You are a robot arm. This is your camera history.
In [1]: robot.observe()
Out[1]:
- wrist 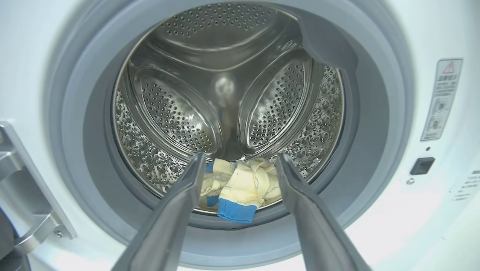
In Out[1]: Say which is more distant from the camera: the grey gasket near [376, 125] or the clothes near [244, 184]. The clothes.
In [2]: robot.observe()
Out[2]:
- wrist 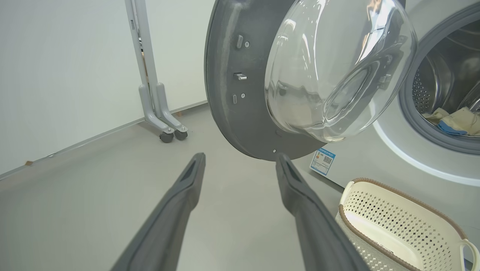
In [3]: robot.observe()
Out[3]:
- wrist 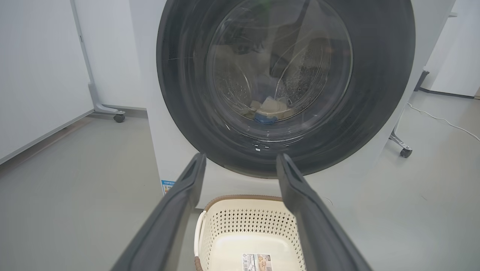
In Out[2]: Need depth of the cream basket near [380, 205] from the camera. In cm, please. 57.4 centimetres.
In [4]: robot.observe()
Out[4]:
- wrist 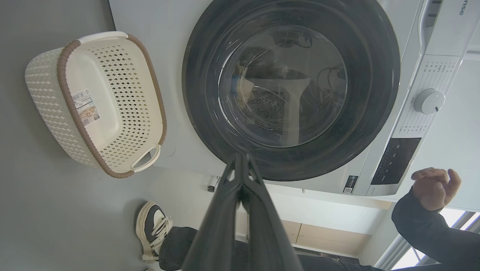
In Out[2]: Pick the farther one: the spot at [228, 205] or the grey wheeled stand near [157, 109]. The grey wheeled stand near [157, 109].
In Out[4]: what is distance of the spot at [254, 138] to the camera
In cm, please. 53.3 centimetres.
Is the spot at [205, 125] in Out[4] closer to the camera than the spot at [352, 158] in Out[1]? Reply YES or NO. NO.
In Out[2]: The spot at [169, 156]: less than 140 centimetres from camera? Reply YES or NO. YES.
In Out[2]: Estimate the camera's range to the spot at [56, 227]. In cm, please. 55.9 centimetres.
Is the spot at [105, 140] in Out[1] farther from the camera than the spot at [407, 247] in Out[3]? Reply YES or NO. NO.
